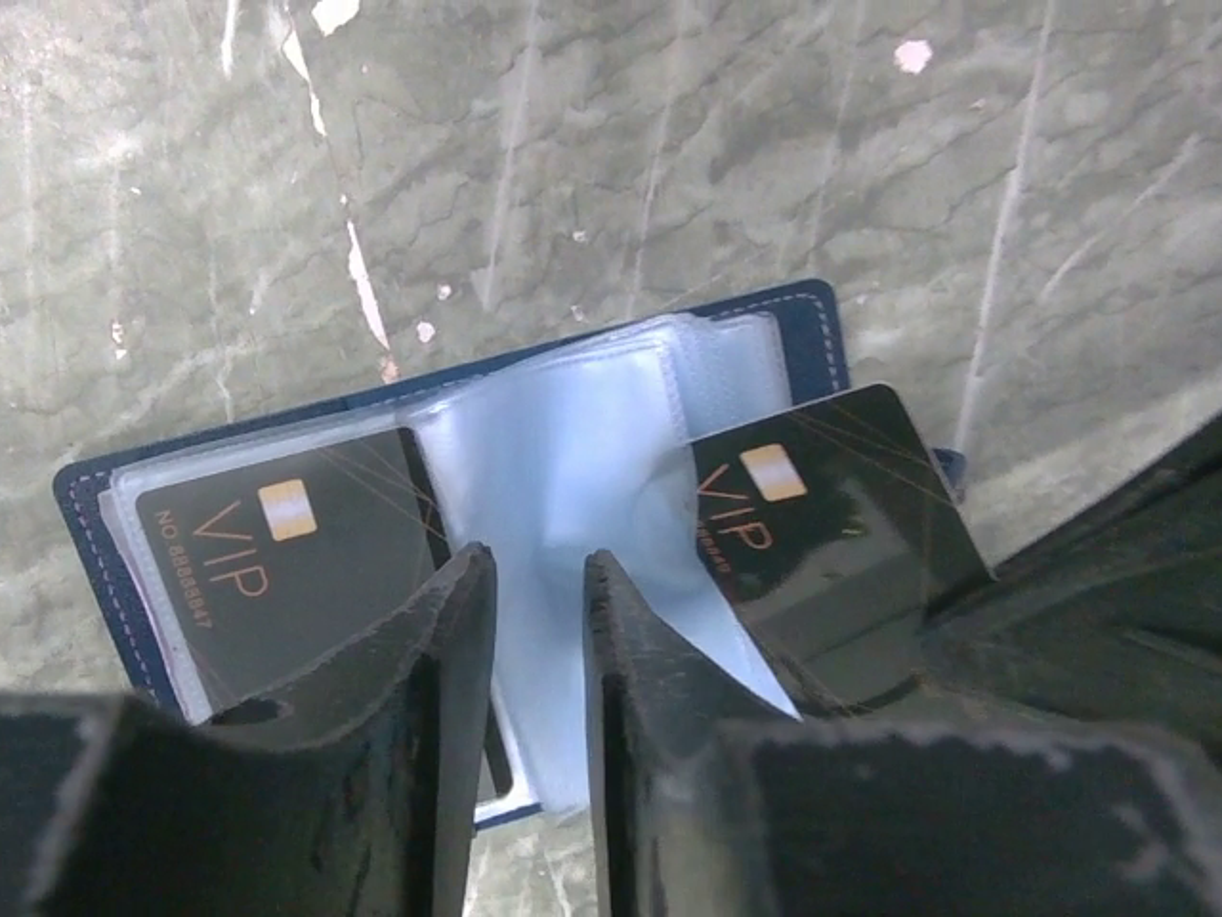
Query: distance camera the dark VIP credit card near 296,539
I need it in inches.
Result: 6.3 inches from the camera.
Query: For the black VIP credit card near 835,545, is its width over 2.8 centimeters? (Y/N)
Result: Y.
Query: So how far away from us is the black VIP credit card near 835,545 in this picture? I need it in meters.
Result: 0.149 meters or so.
